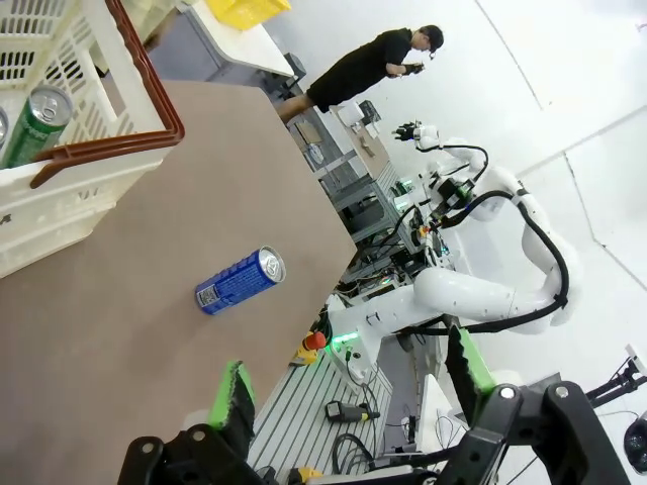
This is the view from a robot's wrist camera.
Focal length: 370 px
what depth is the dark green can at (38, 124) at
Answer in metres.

Close to 0.239 metres.

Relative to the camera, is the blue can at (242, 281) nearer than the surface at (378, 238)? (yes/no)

Yes.

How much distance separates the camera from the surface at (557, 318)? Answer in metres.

About 0.789 metres.

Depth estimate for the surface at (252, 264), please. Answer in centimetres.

The surface at (252, 264) sits about 46.3 centimetres away.

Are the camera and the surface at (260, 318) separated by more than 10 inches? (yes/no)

Yes.

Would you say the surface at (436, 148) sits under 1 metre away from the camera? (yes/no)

No.

